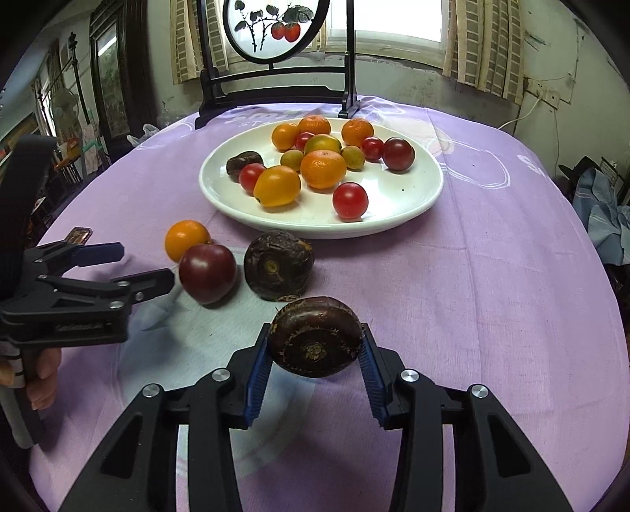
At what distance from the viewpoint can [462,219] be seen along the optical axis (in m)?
0.21

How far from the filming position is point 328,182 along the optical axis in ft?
0.70

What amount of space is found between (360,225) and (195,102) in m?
1.50

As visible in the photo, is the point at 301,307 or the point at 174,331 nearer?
the point at 301,307

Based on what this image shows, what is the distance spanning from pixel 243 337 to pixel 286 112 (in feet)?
1.56

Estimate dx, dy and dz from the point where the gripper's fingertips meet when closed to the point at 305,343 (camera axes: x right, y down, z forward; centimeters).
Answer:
(-0.6, -0.5, -3.0)

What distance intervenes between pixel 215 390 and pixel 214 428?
1.7cm

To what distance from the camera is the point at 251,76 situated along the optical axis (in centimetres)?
39.7

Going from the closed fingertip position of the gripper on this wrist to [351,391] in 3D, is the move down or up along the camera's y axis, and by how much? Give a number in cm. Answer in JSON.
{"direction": "down", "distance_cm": 3.2}

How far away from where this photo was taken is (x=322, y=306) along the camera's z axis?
0.333ft

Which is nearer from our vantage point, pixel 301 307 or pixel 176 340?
pixel 301 307

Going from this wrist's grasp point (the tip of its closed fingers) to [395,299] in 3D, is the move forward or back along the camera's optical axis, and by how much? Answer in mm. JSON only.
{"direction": "forward", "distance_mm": 30}

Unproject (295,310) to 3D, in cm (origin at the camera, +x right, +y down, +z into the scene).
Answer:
(-0.9, 1.8, 10.2)

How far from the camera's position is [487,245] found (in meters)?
0.19

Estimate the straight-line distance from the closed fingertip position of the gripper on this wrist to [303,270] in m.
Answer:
0.04

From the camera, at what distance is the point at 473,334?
0.14m

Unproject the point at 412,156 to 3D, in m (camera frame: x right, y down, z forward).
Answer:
(0.108, -0.125, 0.237)

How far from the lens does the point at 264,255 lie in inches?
5.79

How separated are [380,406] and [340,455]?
0.195 ft

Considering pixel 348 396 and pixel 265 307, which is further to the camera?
pixel 265 307

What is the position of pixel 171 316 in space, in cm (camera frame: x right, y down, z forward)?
(-10.7, 3.5, 15.4)

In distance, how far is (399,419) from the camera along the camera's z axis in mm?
63

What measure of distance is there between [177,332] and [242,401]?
10.8 centimetres

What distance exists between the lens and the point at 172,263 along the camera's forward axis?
18.6cm

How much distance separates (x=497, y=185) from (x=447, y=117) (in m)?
0.28

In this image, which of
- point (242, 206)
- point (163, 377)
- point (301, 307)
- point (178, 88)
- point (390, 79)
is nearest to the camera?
point (301, 307)

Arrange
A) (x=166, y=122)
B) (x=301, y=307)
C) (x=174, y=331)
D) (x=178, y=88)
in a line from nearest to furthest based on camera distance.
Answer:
1. (x=301, y=307)
2. (x=174, y=331)
3. (x=178, y=88)
4. (x=166, y=122)
